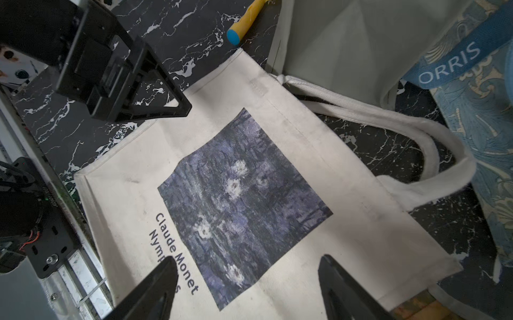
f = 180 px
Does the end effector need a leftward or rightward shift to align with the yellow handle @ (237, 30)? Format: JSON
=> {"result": "left"}
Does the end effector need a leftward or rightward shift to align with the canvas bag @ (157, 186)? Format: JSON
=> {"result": "left"}
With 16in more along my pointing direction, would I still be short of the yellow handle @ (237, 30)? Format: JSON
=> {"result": false}
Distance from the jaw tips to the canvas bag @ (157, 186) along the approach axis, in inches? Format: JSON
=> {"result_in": 6.4}
